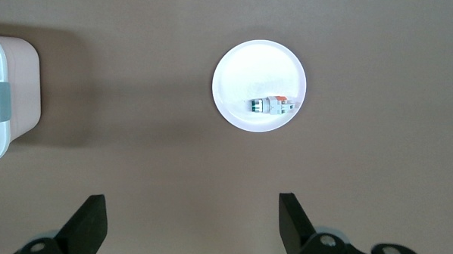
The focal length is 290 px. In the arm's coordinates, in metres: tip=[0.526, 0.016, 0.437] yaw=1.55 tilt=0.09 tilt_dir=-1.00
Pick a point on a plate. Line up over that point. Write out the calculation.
Plate: at (258, 69)
Where the gripper would land: (220, 86)
Gap right in the picture ≈ 0.075 m
Gap up in the picture ≈ 0.035 m
Picture right, in the arm's axes = (cos(yaw), sin(yaw)) = (cos(1.55), sin(1.55)) = (0.021, 1.000)
Picture up, in the arm's axes = (-sin(yaw), cos(yaw)) = (-1.000, 0.021)
Move = gap right · picture right + gap up · picture up = 0.075 · (0.021, 1.000) + 0.035 · (-1.000, 0.021) = (-0.033, 0.076) m
Goal = tip + move = (0.526, 0.016) + (-0.033, 0.076) = (0.493, 0.092) m
Distance to move = √((-0.033)² + 0.076²) = 0.083 m
Already lined up (within 0.02 m)? 0.083 ≥ 0.02, so no
